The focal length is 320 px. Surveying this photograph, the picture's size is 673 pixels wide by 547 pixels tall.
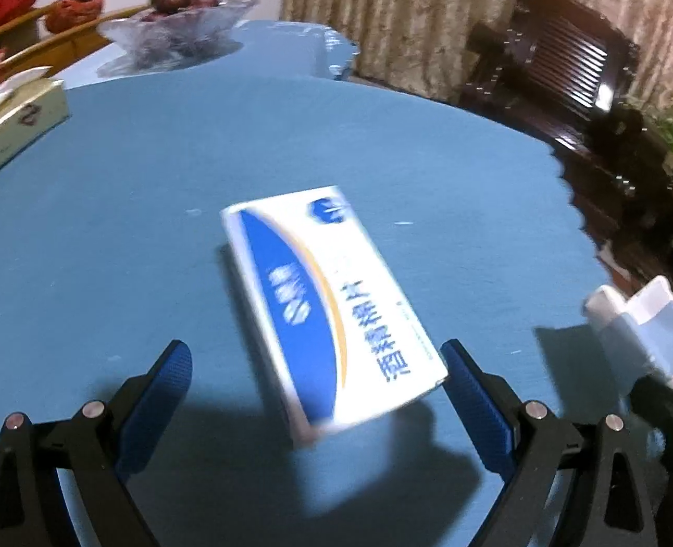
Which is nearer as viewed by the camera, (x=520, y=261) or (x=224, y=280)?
(x=224, y=280)

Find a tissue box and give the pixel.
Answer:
(19, 123)

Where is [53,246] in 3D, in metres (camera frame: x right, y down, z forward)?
(-0.174, -0.014, 0.140)

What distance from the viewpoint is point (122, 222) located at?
16.0cm

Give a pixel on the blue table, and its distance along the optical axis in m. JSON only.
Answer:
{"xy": [53, 282], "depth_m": 0.127}

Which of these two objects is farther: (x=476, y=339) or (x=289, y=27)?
(x=289, y=27)

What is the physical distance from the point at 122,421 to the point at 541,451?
0.100 meters

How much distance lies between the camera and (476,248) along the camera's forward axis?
18.6cm

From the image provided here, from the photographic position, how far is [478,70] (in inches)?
35.87

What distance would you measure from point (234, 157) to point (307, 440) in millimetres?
191

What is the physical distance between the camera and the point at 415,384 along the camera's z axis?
0.319ft

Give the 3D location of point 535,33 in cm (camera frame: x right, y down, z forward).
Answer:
(98.5, -112.0, 98.1)

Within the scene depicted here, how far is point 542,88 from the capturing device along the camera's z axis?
111.3 centimetres

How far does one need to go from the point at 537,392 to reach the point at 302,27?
0.813 metres

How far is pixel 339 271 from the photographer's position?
11.9 cm

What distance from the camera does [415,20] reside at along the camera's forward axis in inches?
56.14

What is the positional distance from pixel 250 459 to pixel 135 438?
0.050 metres

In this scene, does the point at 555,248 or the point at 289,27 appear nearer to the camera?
the point at 555,248

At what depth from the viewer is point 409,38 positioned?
153.0 centimetres
